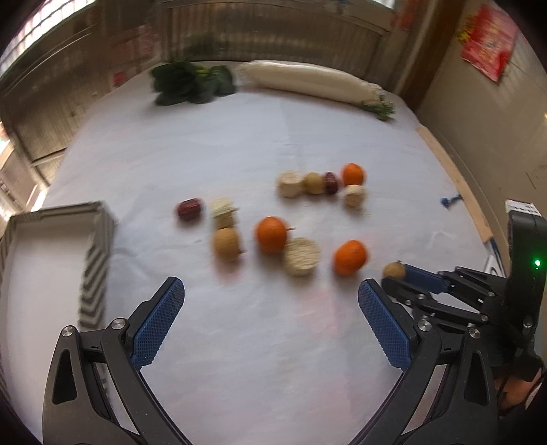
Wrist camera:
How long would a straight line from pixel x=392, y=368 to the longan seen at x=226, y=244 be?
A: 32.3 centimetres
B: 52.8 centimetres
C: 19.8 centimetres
C
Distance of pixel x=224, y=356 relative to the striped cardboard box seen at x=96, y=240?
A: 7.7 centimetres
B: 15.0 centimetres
B
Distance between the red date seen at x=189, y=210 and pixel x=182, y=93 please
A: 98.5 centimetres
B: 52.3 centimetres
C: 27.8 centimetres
C
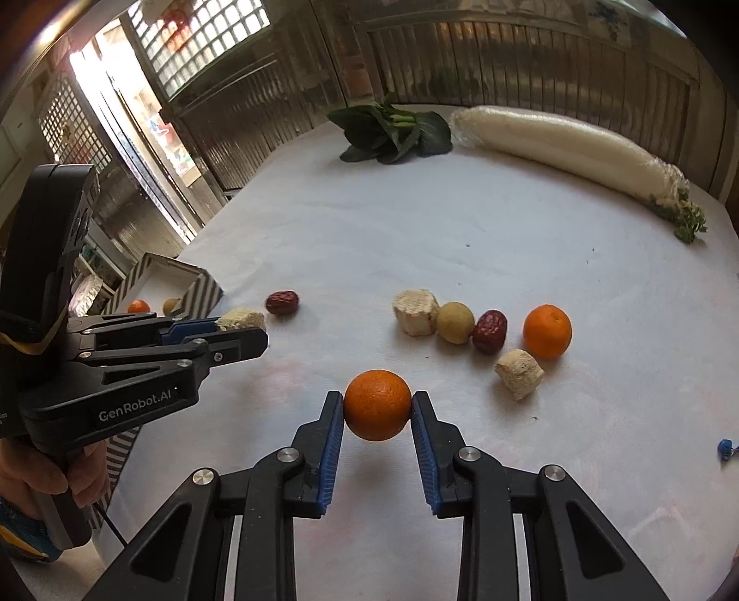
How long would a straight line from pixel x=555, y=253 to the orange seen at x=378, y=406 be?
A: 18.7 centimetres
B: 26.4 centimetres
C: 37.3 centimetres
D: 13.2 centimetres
A
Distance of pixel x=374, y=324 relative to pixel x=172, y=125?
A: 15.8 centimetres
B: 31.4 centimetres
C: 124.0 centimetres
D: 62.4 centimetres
C
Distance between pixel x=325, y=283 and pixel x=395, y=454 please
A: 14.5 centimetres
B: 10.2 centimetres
A
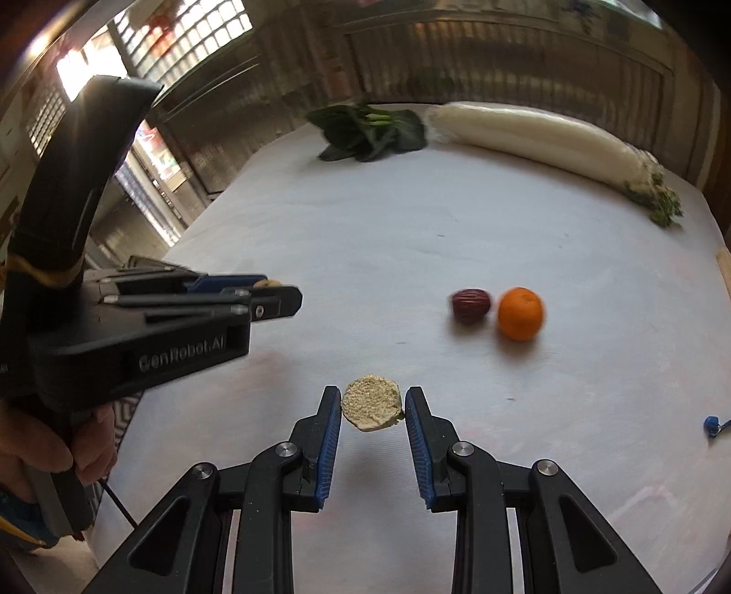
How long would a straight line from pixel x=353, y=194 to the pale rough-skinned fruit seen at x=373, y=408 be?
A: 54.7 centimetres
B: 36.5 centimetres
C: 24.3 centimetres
C
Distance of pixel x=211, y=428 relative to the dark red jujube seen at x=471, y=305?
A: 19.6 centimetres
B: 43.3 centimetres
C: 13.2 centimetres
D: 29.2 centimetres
A
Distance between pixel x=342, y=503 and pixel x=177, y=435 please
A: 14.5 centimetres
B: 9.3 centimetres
A
